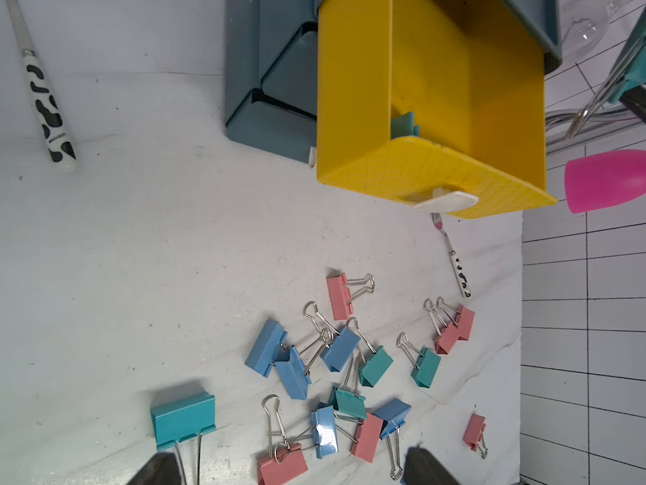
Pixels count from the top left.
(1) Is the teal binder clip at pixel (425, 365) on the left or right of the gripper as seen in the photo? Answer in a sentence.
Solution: Relative to my fingers, the teal binder clip at pixel (425, 365) is on my right.
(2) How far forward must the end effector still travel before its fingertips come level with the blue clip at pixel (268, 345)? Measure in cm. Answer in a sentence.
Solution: Projected onto the approach axis, the distance from the fingertips to the blue clip at pixel (268, 345) comes to 20.6 cm.
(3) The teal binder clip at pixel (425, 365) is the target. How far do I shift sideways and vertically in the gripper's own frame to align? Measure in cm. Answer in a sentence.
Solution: The in-plane displacement from the gripper axis to the teal binder clip at pixel (425, 365) amounts to 21.0 cm right and 22.4 cm down.
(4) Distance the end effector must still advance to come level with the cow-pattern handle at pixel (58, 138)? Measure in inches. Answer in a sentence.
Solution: The forward offset of the cow-pattern handle at pixel (58, 138) from the gripper's fingertips along the approach axis is 7.7 in.
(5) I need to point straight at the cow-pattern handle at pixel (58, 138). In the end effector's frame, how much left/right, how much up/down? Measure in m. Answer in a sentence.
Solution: To line the gripper up with the cow-pattern handle at pixel (58, 138) in its own frame, it should move 0.169 m left and 0.071 m up.
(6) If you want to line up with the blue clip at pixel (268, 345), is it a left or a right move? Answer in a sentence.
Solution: The lateral correction needed for the blue clip at pixel (268, 345) is to the left.
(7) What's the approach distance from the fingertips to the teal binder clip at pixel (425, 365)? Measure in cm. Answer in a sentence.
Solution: The forward distance from the fingertips along the gripper's axis to the teal binder clip at pixel (425, 365) is 30.4 cm.
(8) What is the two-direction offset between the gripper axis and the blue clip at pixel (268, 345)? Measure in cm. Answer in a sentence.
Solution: Aligning the claw with the blue clip at pixel (268, 345) in gripper coordinates takes 1.4 cm left and 11.6 cm down.
